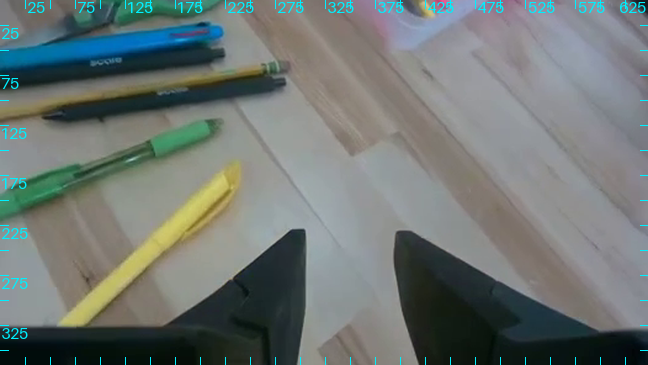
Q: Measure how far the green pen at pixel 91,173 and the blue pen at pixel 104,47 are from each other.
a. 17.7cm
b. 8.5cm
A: b
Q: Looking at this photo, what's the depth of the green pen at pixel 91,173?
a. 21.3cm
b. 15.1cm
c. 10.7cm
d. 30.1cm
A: a
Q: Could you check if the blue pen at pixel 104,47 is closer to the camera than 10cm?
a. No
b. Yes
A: a
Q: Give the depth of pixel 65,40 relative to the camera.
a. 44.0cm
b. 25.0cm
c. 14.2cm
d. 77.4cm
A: b
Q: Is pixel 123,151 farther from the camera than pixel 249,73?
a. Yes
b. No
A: b
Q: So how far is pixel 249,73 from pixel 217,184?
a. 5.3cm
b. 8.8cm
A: b
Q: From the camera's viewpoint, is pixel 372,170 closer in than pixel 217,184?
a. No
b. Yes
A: a
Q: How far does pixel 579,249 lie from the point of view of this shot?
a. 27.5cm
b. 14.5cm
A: a
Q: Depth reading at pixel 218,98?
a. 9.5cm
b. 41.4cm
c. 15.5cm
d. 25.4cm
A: d
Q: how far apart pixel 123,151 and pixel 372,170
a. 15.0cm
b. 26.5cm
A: a
